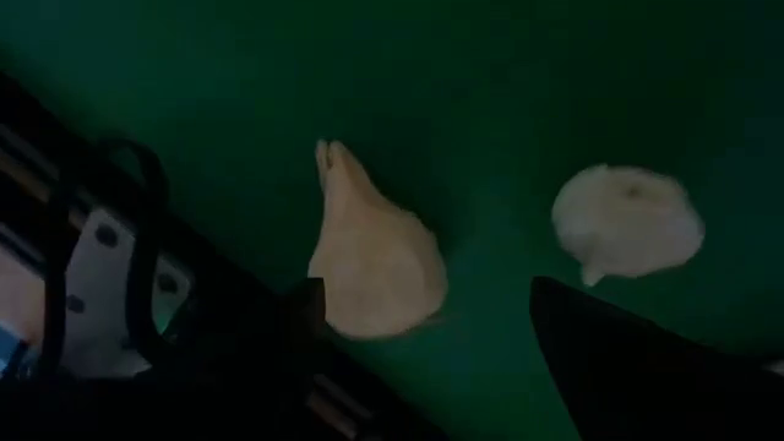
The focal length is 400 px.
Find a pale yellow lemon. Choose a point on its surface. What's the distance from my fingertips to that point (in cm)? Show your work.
Where the fingertips would meet: pixel (431, 293), depth ≈ 11.0 cm
Pale yellow lemon: pixel (627, 221), depth ≈ 11.2 cm
Forward = object depth - fingertip depth = 11.2 - 11.0 = 0.2 cm
Right of the fingertips ≈ 5.6 cm
Down from the fingertips ≈ -2.0 cm
Distance = sqrt(forward^2 + right^2 + down^2) = sqrt(0.2^2 + 5.6^2 + (-2.0)^2) = 5.9 cm
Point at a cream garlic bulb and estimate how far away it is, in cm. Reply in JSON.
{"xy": [373, 256], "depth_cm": 13.8}
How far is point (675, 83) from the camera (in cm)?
12.1
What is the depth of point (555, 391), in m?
0.186
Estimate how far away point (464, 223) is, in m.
0.157
